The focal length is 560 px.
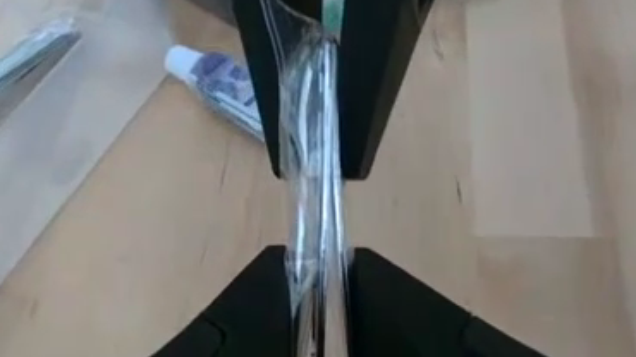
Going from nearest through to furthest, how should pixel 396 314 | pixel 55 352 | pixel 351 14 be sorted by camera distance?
1. pixel 396 314
2. pixel 351 14
3. pixel 55 352

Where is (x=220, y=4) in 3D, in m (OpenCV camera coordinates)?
(-0.052, -0.093, 0.293)

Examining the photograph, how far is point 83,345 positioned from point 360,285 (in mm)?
166

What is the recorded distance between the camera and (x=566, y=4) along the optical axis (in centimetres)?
26.6

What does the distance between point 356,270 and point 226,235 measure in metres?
0.142

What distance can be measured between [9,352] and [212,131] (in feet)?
0.424

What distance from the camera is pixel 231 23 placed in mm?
300

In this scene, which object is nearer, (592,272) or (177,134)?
(592,272)

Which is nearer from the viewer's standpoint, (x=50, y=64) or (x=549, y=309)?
(x=549, y=309)

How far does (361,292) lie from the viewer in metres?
0.088

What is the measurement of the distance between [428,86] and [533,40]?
0.169 feet

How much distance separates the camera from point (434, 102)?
24.9 centimetres

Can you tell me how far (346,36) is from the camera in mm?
107

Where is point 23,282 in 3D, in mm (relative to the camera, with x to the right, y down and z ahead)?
(-130, 46, 234)

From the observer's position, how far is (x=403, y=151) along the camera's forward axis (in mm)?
237

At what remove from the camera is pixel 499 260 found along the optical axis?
0.204 meters

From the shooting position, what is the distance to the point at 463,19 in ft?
0.895
